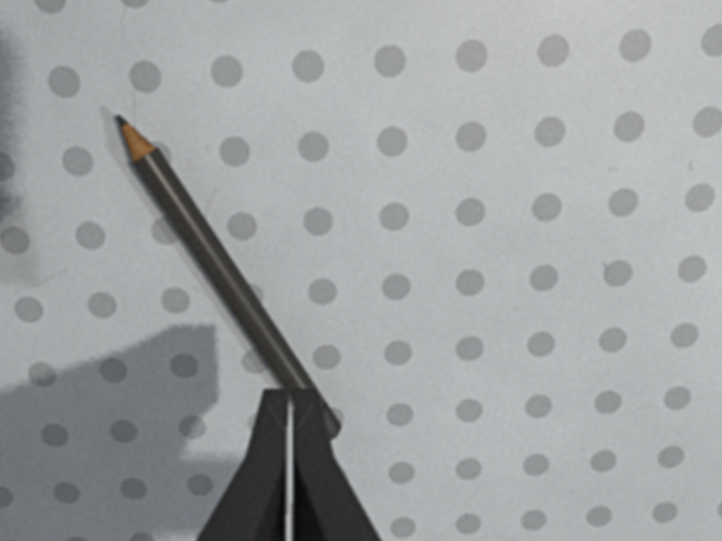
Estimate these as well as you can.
Identify whichever of point (247, 132) and point (602, 464) lies farther from the camera. Answer in JSON.
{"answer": "point (602, 464)"}
At what distance from the camera does point (442, 38) appear (cm)? Answer in JSON.
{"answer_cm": 15.8}
Distance of the pen at pixel (219, 266) from the lens (cm)? Answer in JSON.
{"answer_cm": 16.7}
How far from the camera would you say point (472, 164) is (cm)? Answer in JSON.
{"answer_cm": 16.9}
